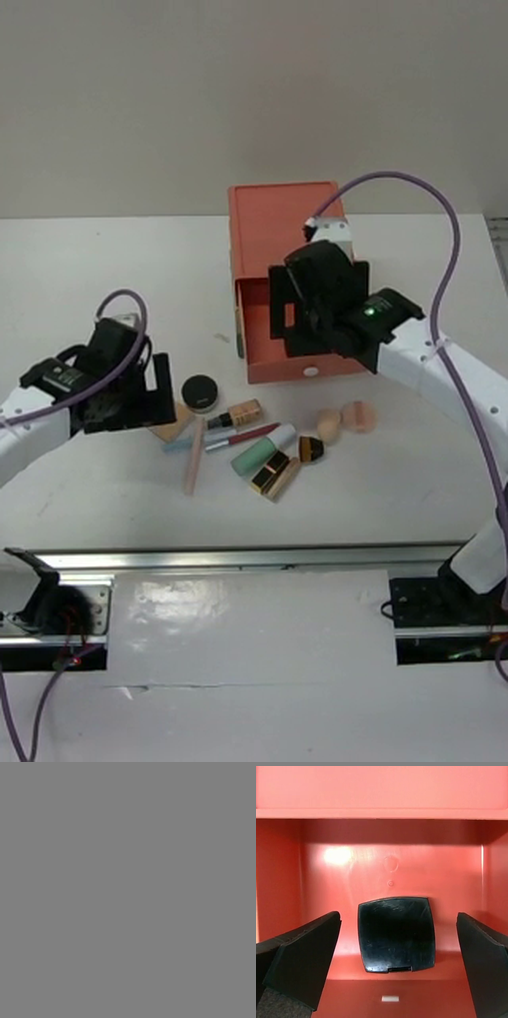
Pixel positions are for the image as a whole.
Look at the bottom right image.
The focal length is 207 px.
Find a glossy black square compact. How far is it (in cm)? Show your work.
Location: (396, 934)
Opposite edges: (358, 937), (434, 932)
Span in the image = √((434 − 358)² + (937 − 932)²) = 76 px
Physical span ≈ 6.7 cm
Depth = focal length × physical span ÷ span in the image = 207 × 6.7 ÷ 76 = 18.2 cm
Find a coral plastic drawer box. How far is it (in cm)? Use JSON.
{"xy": [391, 797], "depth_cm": 12.6}
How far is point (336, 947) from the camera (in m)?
0.197
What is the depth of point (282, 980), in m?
0.082
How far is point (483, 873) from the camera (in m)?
0.189
